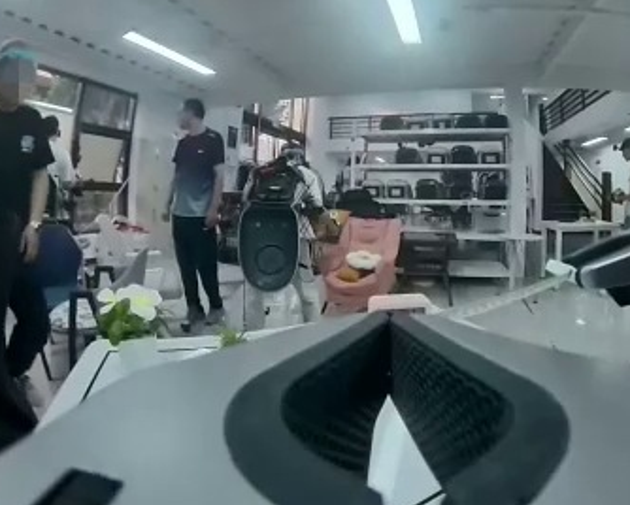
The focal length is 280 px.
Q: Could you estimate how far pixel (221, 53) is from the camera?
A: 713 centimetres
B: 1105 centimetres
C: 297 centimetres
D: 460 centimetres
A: C: 297 centimetres
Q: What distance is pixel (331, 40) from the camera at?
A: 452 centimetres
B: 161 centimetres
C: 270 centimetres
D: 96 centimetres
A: C: 270 centimetres
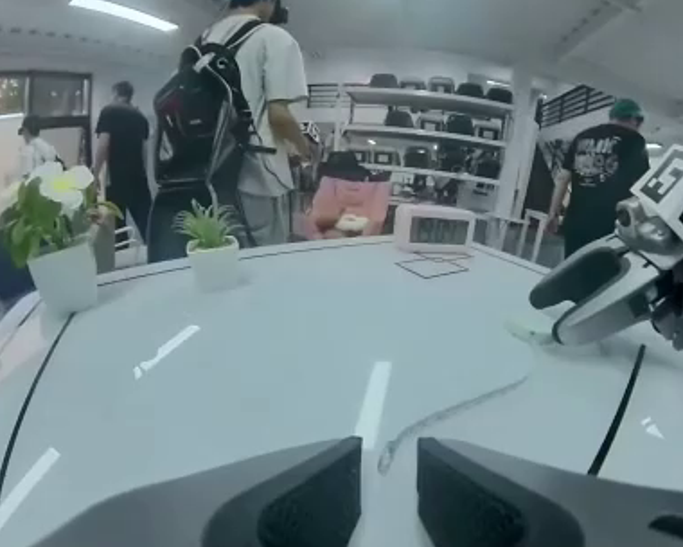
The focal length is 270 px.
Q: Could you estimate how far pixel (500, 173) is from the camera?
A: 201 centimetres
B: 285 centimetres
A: B: 285 centimetres
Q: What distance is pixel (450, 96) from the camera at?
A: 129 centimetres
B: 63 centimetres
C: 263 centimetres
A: C: 263 centimetres
